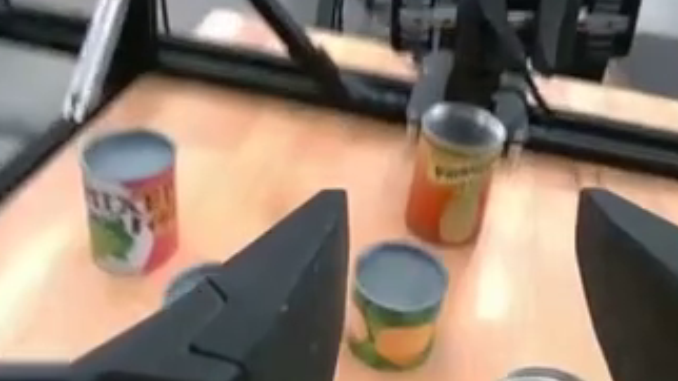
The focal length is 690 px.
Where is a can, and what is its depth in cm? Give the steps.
Position in the image: (460, 146)
Opposite edges: (440, 243), (468, 107)
Span in pixels = sqrt((468 - 440)^2 + (243 - 107)^2) = 139 px
Physical span: about 11.2 cm
Depth = focal length * physical span / span in pixels = 690 * 11.2 / 139 = 55.6 cm
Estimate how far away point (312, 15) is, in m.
2.701
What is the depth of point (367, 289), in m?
0.436
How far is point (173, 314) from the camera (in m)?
0.066
